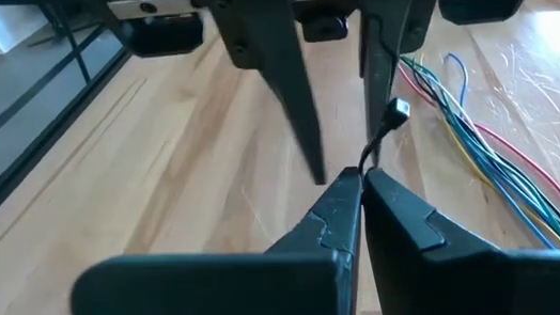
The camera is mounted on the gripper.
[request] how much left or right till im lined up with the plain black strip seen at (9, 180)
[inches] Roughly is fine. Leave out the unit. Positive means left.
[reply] 9
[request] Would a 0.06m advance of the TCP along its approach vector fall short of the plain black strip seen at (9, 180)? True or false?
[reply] True
